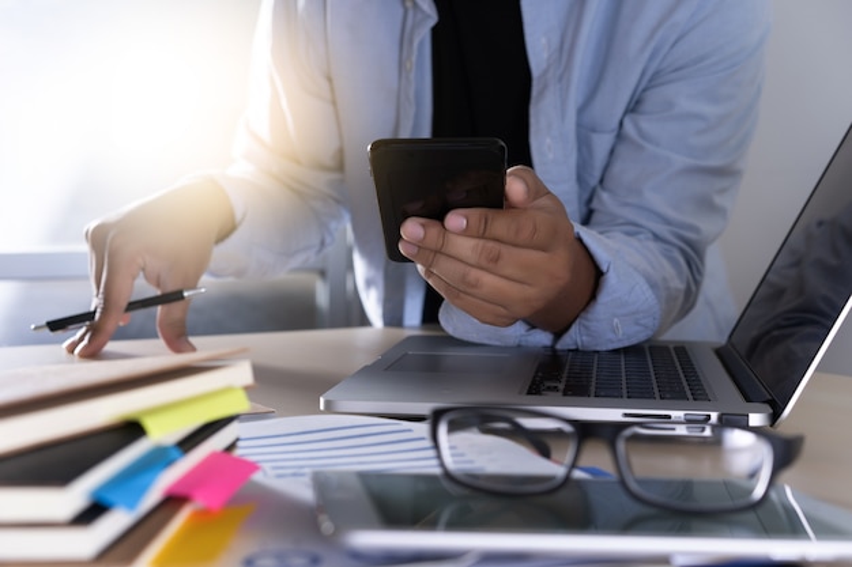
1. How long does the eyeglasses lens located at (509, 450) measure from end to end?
around 5.5 centimetres
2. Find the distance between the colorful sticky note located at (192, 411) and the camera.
Somewhere near 58.4 centimetres.
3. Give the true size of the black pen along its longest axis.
Roughly 12.2 centimetres.
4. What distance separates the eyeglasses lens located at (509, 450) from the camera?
It's 65.4 centimetres away.
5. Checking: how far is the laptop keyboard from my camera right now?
Around 88.0 centimetres.
